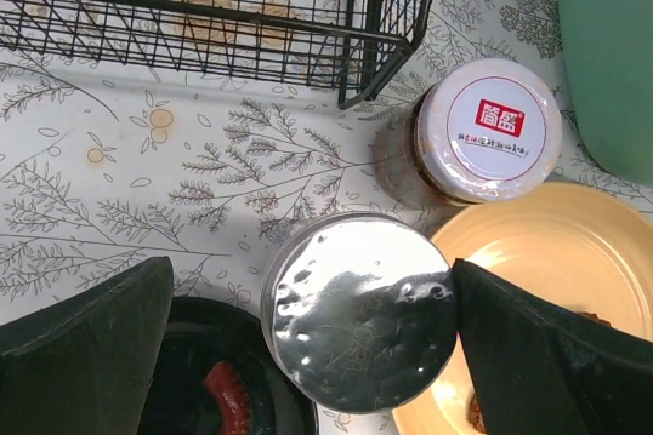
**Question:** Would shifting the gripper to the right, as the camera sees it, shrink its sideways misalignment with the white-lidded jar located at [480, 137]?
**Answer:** yes

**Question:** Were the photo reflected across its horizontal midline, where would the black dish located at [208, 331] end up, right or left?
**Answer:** left

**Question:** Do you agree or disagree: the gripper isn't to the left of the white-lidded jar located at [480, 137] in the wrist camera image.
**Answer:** disagree

